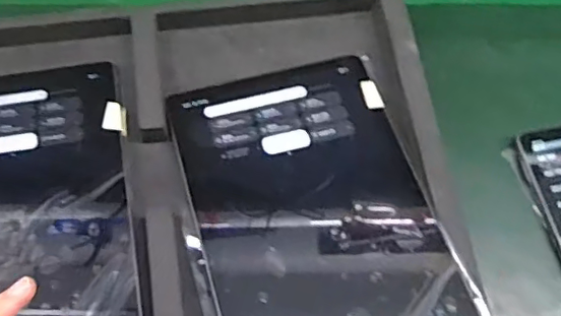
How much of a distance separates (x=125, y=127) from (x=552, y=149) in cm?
35.0

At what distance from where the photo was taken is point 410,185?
457mm

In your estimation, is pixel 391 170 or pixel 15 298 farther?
pixel 391 170

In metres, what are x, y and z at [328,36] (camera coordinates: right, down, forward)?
(0.040, -0.105, 0.525)

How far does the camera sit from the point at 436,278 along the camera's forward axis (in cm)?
42.0

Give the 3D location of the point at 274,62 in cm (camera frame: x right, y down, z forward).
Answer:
(-0.6, -8.1, 50.9)

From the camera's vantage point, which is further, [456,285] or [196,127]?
[196,127]

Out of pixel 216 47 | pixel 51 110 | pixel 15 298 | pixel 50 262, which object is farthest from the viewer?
pixel 216 47

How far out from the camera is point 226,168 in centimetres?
44.6

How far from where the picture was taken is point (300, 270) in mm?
411

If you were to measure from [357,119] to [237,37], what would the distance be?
12.8 centimetres

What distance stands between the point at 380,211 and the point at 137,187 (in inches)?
7.11

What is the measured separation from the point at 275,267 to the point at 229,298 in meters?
0.039

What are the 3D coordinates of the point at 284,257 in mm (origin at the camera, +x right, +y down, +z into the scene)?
(2, 70, 414)

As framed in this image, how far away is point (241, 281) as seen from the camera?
1.319 ft

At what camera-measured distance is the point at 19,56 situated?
1.713 feet

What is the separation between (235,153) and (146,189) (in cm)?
7.3

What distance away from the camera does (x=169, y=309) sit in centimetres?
39.5

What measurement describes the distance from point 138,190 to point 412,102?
0.747 feet

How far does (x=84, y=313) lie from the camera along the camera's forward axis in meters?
0.380

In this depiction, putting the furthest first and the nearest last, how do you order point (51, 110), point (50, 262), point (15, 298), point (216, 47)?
point (216, 47), point (51, 110), point (50, 262), point (15, 298)

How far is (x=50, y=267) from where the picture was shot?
389mm
